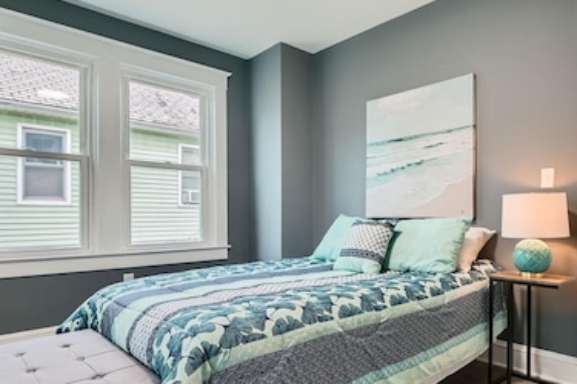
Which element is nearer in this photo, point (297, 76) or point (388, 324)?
point (388, 324)

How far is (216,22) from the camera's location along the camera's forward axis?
12.0 feet

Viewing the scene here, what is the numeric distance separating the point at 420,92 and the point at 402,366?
6.92 ft

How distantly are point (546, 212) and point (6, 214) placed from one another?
3568 millimetres

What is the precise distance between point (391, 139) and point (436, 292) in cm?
162

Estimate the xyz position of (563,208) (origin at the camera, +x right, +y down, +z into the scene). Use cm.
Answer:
(149, 9, 191)

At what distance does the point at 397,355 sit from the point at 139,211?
2.75 metres

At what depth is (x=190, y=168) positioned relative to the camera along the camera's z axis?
13.3 feet

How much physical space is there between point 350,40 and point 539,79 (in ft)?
6.14

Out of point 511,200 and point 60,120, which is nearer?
point 511,200

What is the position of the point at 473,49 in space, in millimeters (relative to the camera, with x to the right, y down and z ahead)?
(1325, -1012, 2679)

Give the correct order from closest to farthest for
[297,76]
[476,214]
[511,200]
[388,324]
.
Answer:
[388,324]
[511,200]
[476,214]
[297,76]

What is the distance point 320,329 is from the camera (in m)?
1.52

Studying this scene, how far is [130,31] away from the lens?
3783 mm

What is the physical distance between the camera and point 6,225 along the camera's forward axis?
3.25 metres

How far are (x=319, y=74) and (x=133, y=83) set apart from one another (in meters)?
1.66

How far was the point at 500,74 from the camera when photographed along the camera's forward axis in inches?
98.3

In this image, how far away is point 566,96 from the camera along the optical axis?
2.13 meters

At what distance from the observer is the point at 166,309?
65.7 inches

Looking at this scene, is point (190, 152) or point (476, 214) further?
point (190, 152)

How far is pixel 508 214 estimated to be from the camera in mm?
2067

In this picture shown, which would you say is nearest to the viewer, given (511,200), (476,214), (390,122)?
(511,200)

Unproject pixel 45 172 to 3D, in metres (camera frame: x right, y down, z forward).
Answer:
(-1.74, -0.13, 3.40)
